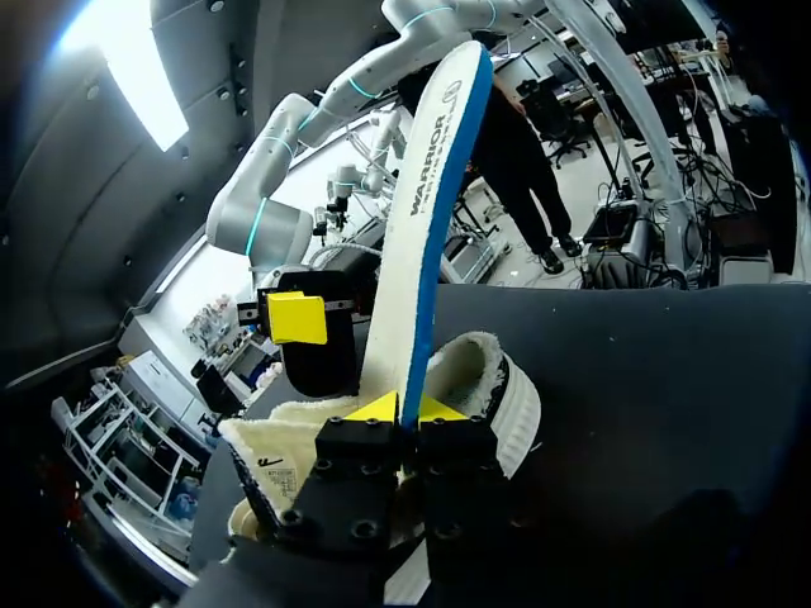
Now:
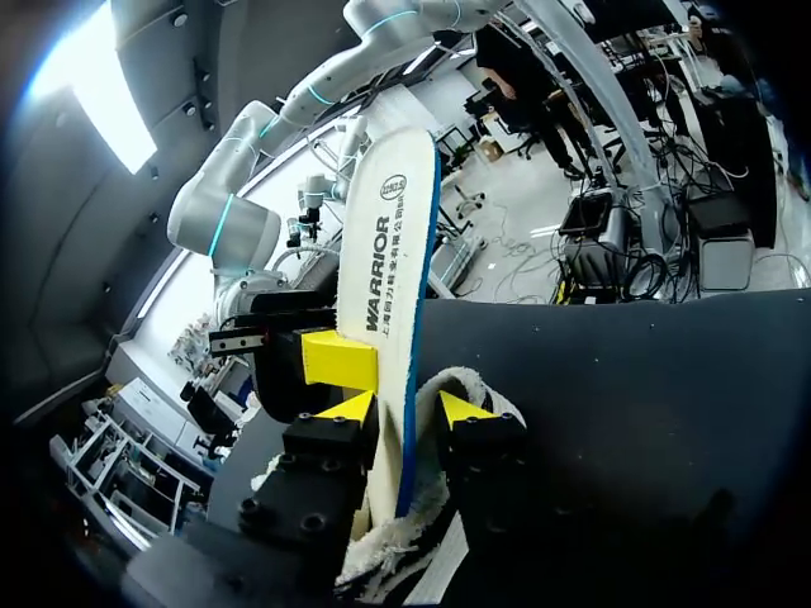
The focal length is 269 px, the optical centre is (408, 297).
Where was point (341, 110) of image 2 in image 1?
[375, 106]
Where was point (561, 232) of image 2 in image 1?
[586, 240]
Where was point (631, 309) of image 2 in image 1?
[648, 294]
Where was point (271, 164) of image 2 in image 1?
[304, 152]
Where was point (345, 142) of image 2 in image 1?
[377, 136]
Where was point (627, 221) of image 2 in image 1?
[651, 234]
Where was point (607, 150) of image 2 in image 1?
[636, 164]
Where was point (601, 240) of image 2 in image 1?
[624, 250]
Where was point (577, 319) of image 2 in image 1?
[595, 302]
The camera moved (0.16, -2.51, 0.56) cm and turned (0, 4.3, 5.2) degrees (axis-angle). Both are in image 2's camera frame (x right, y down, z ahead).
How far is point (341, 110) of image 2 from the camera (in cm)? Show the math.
In image 1: (375, 106)
Lens distortion: too large to triangulate
Estimated depth ≈ 452.6 cm
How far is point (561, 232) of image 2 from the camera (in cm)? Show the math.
In image 1: (586, 240)
Lens distortion: too large to triangulate
Estimated depth ≈ 87.3 cm
